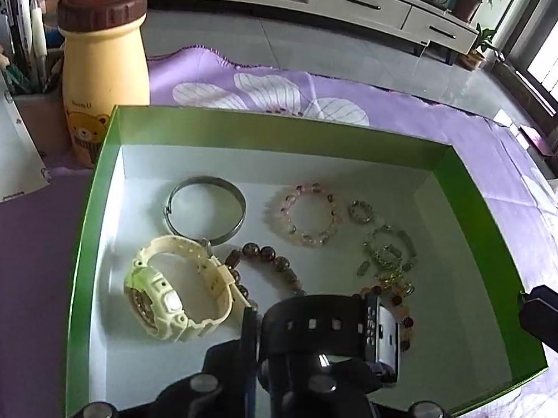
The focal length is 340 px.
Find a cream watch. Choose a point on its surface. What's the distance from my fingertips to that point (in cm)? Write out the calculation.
Where the fingertips would meet: pixel (259, 318), depth ≈ 13.1 cm
Cream watch: pixel (156, 302), depth ≈ 16.6 cm
Ahead = object depth - fingertip depth = 16.6 - 13.1 = 3.5 cm
Right of the fingertips ≈ -5.3 cm
Down from the fingertips ≈ 0.2 cm
Distance = √(ahead² + right² + down²) = √(3.5² + (-5.3)² + 0.2²) = 6.4 cm
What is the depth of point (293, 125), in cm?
23.1
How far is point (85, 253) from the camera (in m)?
0.150
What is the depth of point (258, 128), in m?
0.229
